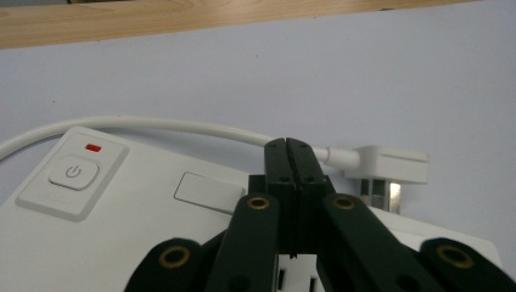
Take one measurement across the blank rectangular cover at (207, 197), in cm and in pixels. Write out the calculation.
Real span ≈ 1.3 cm
Edges: (205, 207), (213, 179)
Apparent span = sqrt((213 - 205)^2 + (207 - 179)^2) = 29 px
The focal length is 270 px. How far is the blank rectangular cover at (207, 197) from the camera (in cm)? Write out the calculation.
Depth = focal length * real span / apparent span = 270 * 1.3 / 29 = 12.1 cm
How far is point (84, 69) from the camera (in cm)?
18.5
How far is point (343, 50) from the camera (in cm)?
24.5
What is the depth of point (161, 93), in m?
0.183
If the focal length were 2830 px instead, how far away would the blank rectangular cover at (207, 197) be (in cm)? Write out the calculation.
Depth = focal length * real span / apparent span = 2830 * 1.3 / 29 = 126.9 cm
